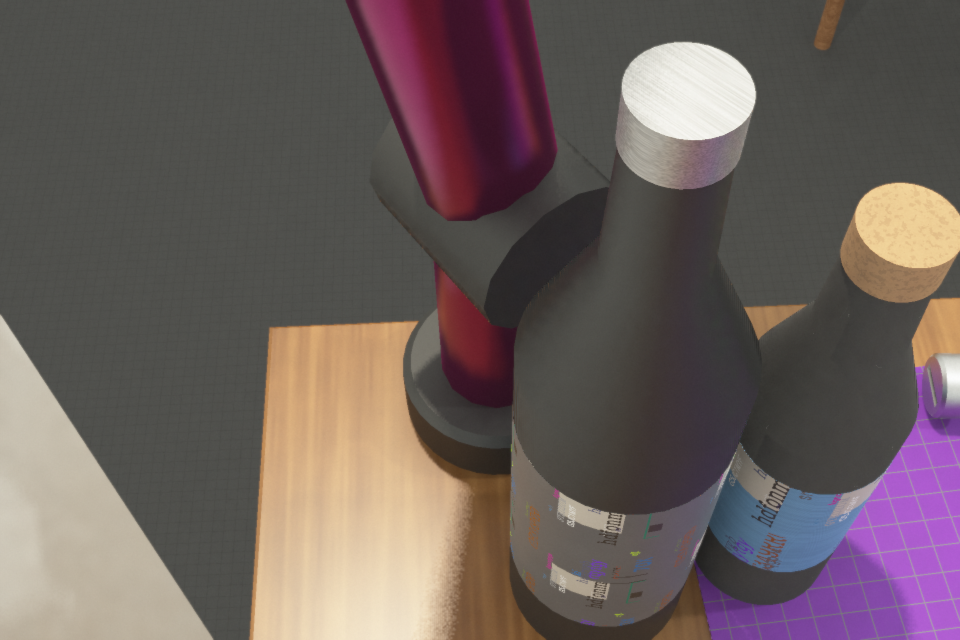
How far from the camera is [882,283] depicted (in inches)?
13.01

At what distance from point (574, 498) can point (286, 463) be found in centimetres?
21.3

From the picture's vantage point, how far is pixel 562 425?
344 mm

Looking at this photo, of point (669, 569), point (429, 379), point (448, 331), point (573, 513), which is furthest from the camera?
point (429, 379)

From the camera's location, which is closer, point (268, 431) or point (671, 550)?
point (671, 550)

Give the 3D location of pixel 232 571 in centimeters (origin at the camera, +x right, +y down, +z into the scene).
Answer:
(-31.9, 32.4, 151.0)

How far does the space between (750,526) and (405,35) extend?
0.787ft

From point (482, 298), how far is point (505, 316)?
20mm

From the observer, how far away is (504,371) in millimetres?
497

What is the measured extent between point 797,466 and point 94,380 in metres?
1.43

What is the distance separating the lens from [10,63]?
2008mm

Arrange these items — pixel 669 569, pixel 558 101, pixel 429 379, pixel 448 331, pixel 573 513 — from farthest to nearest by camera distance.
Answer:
pixel 558 101
pixel 429 379
pixel 448 331
pixel 669 569
pixel 573 513

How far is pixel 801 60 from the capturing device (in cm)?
198.7

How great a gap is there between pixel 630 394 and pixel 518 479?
9.3cm

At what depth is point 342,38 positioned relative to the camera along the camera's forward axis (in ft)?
6.66

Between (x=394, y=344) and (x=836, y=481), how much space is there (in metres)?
0.25

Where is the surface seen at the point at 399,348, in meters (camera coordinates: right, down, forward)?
(-0.040, 0.014, 0.581)

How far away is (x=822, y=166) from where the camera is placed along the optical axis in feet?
6.11

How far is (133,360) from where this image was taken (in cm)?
168.4

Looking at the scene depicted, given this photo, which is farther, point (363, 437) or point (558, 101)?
point (558, 101)

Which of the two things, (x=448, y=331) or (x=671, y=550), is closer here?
(x=671, y=550)

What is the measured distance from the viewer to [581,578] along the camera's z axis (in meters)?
0.42

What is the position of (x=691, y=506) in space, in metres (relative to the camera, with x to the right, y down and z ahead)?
(0.068, 0.060, 0.378)
